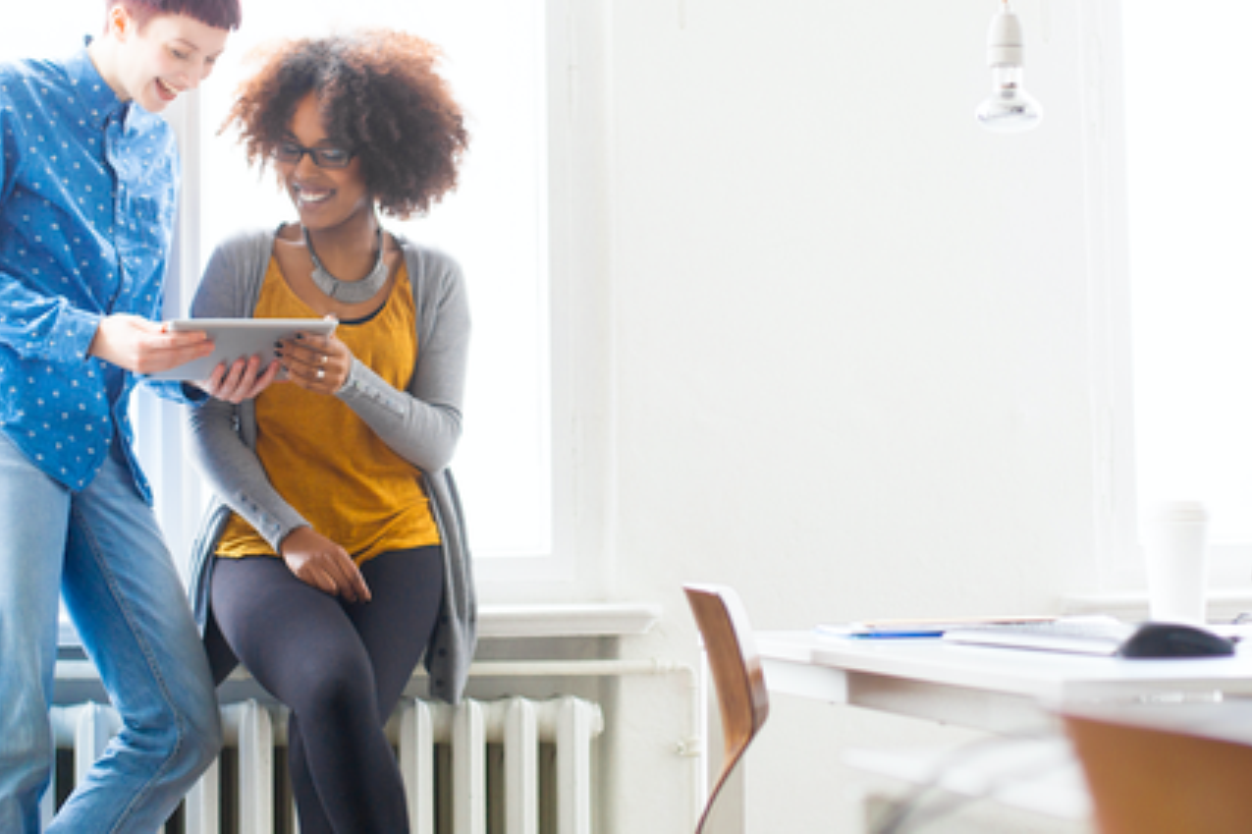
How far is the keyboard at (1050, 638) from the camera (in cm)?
141.8
